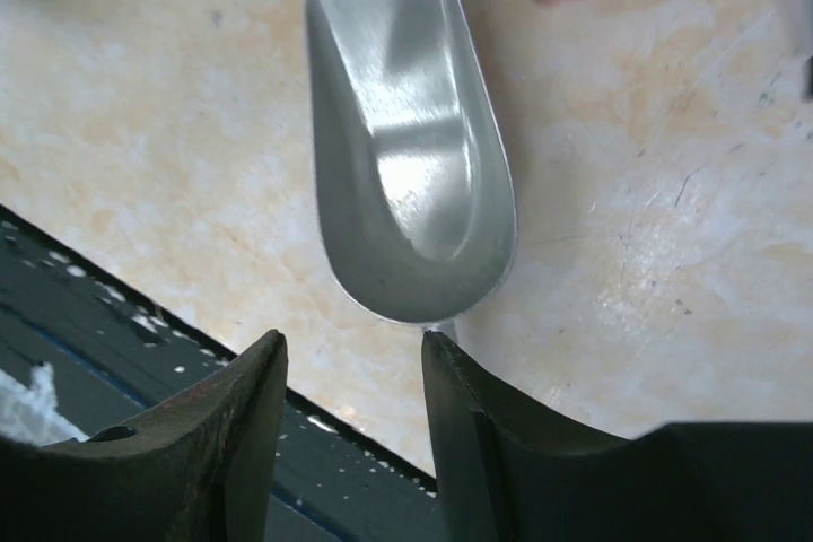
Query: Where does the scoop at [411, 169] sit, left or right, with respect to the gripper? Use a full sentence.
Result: The lateral correction needed for the scoop at [411, 169] is to the right.
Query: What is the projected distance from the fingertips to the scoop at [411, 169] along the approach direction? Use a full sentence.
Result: Ignoring sideways offset, the scoop at [411, 169] is ahead of the fingertips along the gripper's axis by 10.1 cm.
